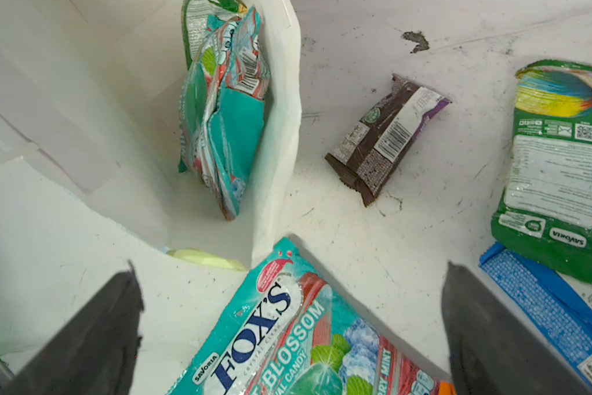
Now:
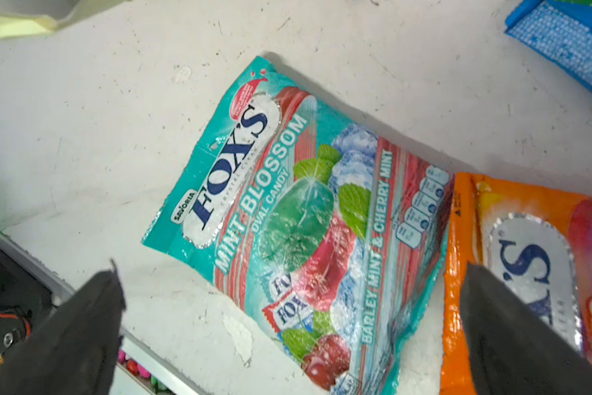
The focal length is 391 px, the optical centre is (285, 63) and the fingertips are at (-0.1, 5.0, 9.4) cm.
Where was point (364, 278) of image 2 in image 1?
out of view
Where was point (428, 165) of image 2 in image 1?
[418, 369]
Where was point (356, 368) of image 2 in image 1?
out of view
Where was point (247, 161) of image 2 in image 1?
[271, 336]
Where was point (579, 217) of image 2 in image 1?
out of view
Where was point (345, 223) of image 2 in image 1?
out of view
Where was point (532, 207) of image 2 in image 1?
out of view
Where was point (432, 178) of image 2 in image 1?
[421, 383]
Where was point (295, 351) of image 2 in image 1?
out of view
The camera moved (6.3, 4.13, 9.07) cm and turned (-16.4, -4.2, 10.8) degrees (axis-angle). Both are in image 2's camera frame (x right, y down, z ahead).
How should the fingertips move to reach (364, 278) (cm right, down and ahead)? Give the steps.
Match in image 1: out of view, so can't triangulate
Depth ≈ 19.9 cm
Right of the camera ≈ 4.0 cm
Down from the camera ≈ 10.3 cm
From the fingertips = (right, down, depth) - fingertips = (4.0, 10.3, 19.9) - (-0.1, 5.0, 9.4) = (4.1, 5.3, 10.5) cm
Between the fingers? no
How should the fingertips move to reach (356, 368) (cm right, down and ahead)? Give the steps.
Match in image 1: out of view, so can't triangulate
Depth ≈ 19.3 cm
Right of the camera ≈ 3.5 cm
Down from the camera ≈ 14.1 cm
From the fingertips = (right, down, depth) - fingertips = (3.5, 14.1, 19.3) - (-0.1, 5.0, 9.4) = (3.6, 9.1, 9.9) cm
Between the fingers? no
